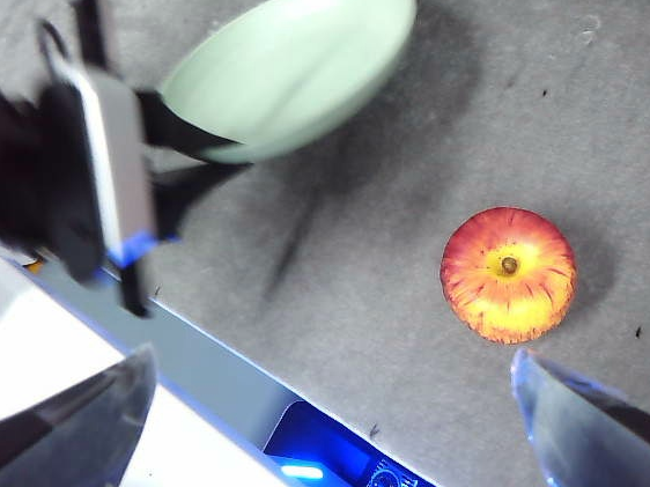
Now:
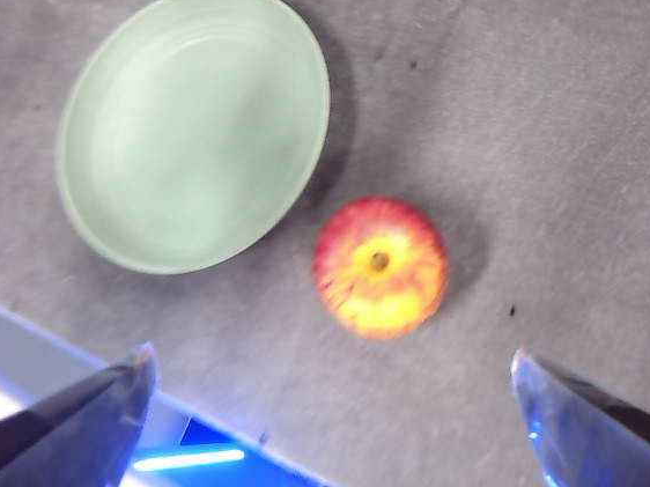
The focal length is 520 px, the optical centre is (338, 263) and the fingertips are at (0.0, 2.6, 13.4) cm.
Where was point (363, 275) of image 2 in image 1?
[493, 277]
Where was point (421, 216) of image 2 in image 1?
[553, 228]
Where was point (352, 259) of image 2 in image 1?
[482, 262]
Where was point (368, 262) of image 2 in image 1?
[498, 265]
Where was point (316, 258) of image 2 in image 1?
[446, 258]
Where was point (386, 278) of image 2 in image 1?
[516, 281]
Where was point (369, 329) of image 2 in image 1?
[495, 329]
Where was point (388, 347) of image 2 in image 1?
[504, 357]
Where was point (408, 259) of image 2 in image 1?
[539, 266]
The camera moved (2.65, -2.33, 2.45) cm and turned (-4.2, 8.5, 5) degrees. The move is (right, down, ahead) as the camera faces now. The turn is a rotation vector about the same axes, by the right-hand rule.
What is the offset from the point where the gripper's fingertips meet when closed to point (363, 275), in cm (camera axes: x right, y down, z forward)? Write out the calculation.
Same point in image 1: (493, 277)
Lens distortion: small
Without the rotation = (493, 277) rotated by (4.2, -8.5, -5) degrees = (411, 229)
Shift in x = 411 − 363 = 48 px
Pixels from centre = 411 − 338 = 73 px
Depth = (focal length × move right − pixels from centre × move ahead) / shift = (520 × 2.65 − 73 × 2.45) / 48 = (1378 − 178.85) / 48 = 1199.15 / 48 = 25.0 cm
Right of the camera = (x − centre x) × depth / focal length = (363 − 338) × 25.0 / 520 = 1.2 cm
Down from the camera = (y − centre y) × depth / focal length = (275 − 263) × 25.0 / 520 = 0.6 cm
Offset = (right, down, depth) − fingertips = (1.2, 0.6, 25.0) − (0.0, 2.6, 13.4) = (1.2, -2.0, 11.6) cm
Would closing now pinch that exact spot? no
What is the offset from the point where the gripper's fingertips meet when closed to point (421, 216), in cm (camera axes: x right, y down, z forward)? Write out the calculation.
Same point in image 1: (553, 228)
Lens distortion: small
Without the rotation = (553, 228) rotated by (4.2, -8.5, -5) degrees = (464, 177)
Shift in x = 464 − 421 = 43 px
Pixels from centre = 464 − 338 = 126 px
Depth = (focal length × move right − pixels from centre × move ahead) / shift = (520 × 2.65 − 126 × 2.45) / 43 = (1378 − 308.7) / 43 = 1069.3 / 43 = 24.9 cm
Right of the camera = (x − centre x) × depth / focal length = (421 − 338) × 24.9 / 520 = 4.0 cm
Down from the camera = (y − centre y) × depth / focal length = (216 − 263) × 24.9 / 520 = -2.3 cm
Offset = (right, down, depth) − fingertips = (4.0, -2.3, 24.9) − (0.0, 2.6, 13.4) = (4.0, -4.9, 11.5) cm
Would closing now pinch that exact spot? no
